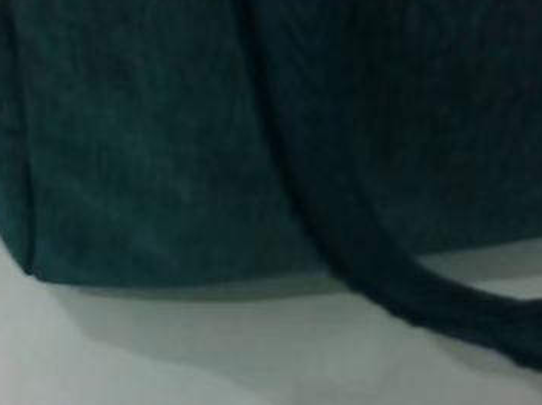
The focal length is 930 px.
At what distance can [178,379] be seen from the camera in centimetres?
24.4

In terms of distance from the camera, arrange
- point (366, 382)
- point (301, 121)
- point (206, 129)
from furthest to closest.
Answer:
point (366, 382) → point (206, 129) → point (301, 121)

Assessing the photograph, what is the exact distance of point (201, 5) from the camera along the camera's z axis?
0.454 feet

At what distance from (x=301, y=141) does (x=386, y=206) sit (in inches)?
2.08

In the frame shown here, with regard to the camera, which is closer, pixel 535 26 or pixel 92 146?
pixel 535 26

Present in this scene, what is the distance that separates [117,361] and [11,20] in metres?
0.11

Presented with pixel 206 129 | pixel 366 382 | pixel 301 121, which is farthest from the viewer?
pixel 366 382

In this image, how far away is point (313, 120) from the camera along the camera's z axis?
0.13 metres

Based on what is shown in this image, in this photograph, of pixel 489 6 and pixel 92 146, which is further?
pixel 92 146

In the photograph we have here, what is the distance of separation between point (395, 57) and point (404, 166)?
0.03 m

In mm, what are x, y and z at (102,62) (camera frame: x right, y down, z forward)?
(-28, -24, 158)

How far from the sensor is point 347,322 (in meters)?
0.25

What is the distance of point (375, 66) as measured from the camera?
5.64 inches

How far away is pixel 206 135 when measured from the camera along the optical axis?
164 millimetres

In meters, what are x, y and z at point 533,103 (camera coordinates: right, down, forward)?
(0.043, -0.016, 0.156)

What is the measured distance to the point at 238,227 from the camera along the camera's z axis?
19.1 cm

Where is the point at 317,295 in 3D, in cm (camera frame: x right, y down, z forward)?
(1.3, 2.5, 25.3)

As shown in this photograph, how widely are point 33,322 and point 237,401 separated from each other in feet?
0.20

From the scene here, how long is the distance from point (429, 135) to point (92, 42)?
0.06 m

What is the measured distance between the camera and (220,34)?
0.14 metres

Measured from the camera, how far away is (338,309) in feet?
0.82

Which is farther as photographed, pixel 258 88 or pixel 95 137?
pixel 95 137

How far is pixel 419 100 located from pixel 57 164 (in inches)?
3.16
